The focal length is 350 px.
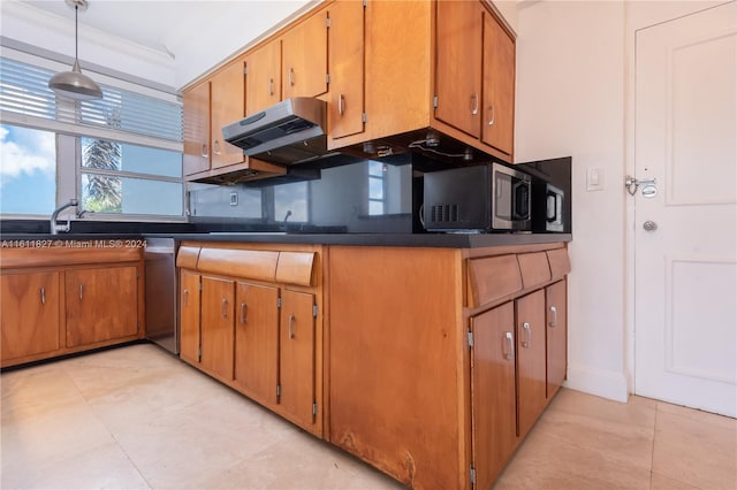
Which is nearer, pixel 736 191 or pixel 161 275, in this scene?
pixel 736 191

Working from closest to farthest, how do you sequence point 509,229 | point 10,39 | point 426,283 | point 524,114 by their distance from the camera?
point 426,283 < point 509,229 < point 524,114 < point 10,39

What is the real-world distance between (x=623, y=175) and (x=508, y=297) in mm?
1194

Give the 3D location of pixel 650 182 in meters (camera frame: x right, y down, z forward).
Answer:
(1.47, -0.33, 1.83)

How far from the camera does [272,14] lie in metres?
2.20

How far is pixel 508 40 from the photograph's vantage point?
2.12 metres

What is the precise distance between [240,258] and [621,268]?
1984 mm

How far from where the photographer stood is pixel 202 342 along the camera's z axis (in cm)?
205

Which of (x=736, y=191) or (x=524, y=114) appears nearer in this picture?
(x=736, y=191)

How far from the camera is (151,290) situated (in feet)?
8.65

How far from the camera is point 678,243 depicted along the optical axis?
5.78 feet

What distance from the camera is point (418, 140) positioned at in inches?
70.2

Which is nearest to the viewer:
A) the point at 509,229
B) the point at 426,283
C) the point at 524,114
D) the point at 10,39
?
the point at 426,283

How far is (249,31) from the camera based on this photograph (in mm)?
2363

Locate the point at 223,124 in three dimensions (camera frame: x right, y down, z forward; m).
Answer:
(-1.10, -0.92, 2.67)

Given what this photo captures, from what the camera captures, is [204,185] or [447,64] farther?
[204,185]

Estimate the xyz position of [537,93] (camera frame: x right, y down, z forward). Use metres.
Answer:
(1.03, -0.92, 2.13)

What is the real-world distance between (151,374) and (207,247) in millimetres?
910

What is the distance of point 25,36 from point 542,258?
3.87 m

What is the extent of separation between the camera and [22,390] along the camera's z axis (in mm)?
1946

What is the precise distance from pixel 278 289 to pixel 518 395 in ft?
3.45

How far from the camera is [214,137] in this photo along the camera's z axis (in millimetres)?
2762

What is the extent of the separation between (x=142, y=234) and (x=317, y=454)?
254 cm
